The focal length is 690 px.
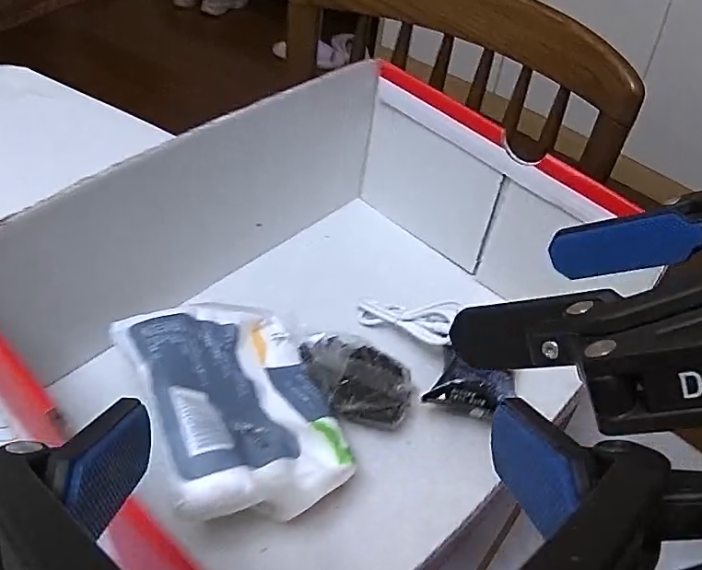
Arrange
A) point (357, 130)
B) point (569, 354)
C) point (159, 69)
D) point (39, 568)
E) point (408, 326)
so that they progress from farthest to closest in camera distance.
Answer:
point (159, 69), point (357, 130), point (408, 326), point (569, 354), point (39, 568)

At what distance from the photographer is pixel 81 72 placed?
2017 millimetres

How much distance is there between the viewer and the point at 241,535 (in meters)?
0.295

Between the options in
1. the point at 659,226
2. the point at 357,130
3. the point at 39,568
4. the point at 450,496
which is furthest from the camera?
the point at 357,130

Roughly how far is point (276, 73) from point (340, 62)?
0.682 ft

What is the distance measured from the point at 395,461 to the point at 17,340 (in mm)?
193

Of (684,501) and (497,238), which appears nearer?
(684,501)

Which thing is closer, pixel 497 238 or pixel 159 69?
pixel 497 238

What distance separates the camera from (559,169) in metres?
0.351

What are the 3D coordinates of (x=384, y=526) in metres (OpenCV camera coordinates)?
(0.016, 0.113, 0.308)

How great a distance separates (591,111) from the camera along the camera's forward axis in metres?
1.810

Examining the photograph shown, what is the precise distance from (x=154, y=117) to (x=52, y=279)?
171.3 cm

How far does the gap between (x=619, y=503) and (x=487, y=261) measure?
0.344 meters

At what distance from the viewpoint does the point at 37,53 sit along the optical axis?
206.5cm

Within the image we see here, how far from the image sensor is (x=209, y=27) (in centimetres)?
232.5

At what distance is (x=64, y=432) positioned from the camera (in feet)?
0.696

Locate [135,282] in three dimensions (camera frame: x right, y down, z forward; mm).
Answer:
(-112, -1, 348)

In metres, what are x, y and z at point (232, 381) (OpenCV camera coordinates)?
(-0.054, 0.045, 0.311)

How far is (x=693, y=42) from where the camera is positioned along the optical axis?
5.081 ft

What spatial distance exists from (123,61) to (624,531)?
228.7cm

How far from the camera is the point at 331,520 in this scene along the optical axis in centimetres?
30.7

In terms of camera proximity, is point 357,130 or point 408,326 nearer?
point 408,326

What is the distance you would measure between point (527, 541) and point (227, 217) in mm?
235
